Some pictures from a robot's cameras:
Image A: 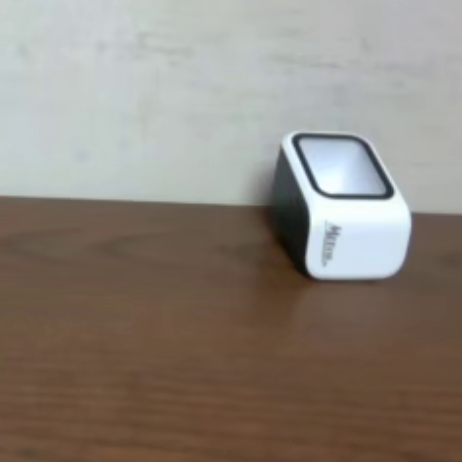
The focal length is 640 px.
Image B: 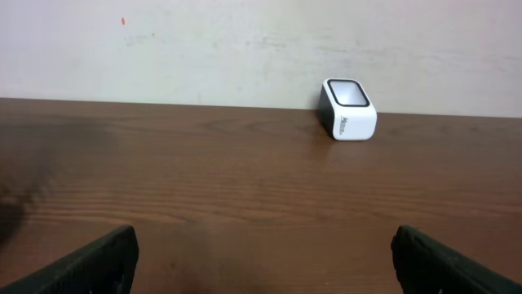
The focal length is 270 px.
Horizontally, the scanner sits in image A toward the right.
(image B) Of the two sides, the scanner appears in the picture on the right.
